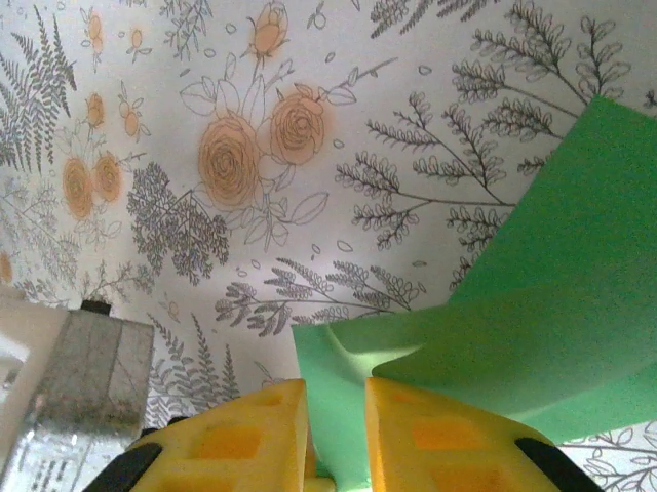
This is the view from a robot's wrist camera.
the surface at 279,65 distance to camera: 153 mm.
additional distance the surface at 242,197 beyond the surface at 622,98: 79 mm.
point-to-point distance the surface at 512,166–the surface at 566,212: 19 mm.
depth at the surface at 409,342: 124 mm.
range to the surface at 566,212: 105 mm.
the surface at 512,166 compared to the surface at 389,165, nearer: The surface at 512,166.
